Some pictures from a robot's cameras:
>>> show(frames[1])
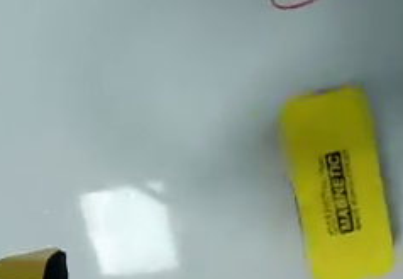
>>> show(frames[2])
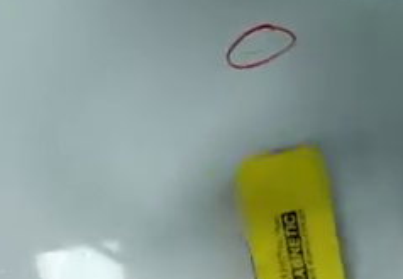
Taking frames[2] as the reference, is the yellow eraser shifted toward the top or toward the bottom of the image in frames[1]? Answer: toward the top
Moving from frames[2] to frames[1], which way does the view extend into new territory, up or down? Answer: down
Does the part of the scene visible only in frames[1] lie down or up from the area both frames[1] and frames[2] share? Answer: down
